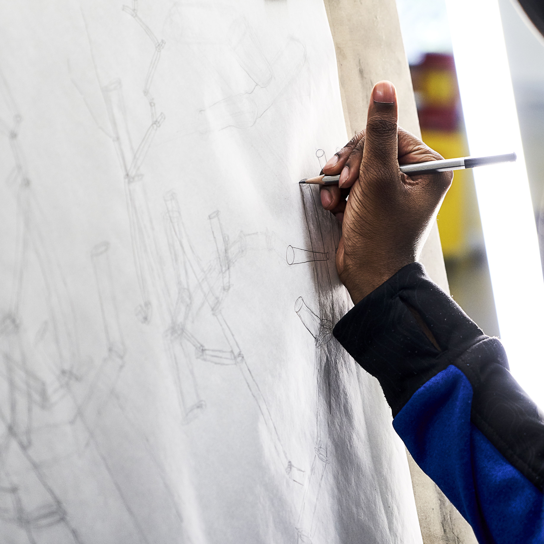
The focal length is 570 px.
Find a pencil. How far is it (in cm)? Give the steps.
Pixel: (427, 167)
Edge pixels: (298, 182), (515, 156)
Apparent span = √((515 − 298)² + (182 − 156)²) = 219 px
Physical span ≈ 16.5 cm
Distance from the camera = focal length × physical span / apparent span = 570 × 16.5 / 219 = 42.9 cm
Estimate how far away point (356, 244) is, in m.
0.43
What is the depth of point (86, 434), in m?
0.28
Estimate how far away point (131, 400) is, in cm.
29.3
